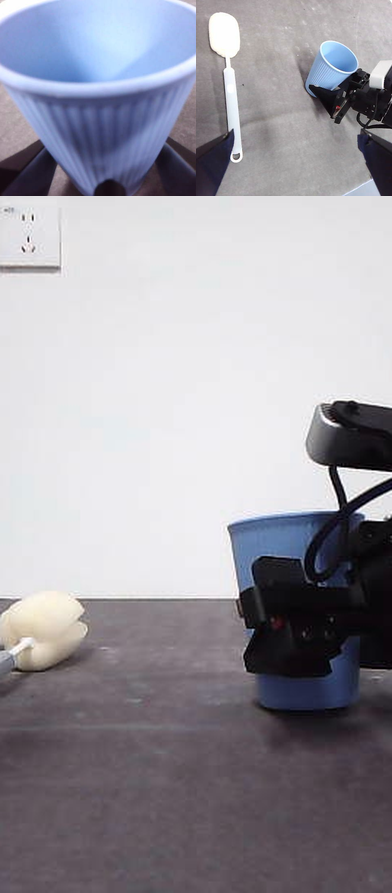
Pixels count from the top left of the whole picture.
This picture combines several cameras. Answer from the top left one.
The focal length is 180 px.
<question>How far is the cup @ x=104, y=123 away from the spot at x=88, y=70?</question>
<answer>0.067 m</answer>
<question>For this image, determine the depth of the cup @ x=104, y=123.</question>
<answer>0.053 m</answer>
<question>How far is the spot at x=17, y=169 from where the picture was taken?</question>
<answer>0.079 m</answer>
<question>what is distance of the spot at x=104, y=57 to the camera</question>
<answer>0.111 m</answer>
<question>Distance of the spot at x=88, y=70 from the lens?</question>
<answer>0.115 m</answer>
